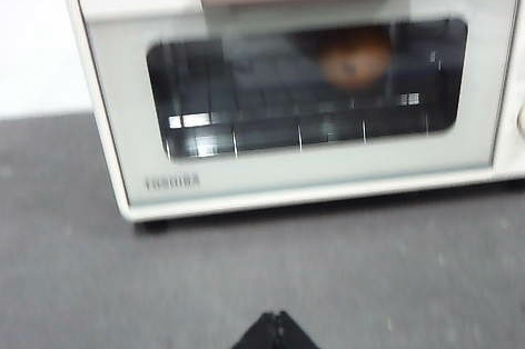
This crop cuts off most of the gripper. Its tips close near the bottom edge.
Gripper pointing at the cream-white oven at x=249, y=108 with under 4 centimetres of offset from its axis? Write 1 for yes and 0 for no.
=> 1
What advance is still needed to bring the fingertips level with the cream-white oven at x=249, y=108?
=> Roughly 26.9 centimetres.
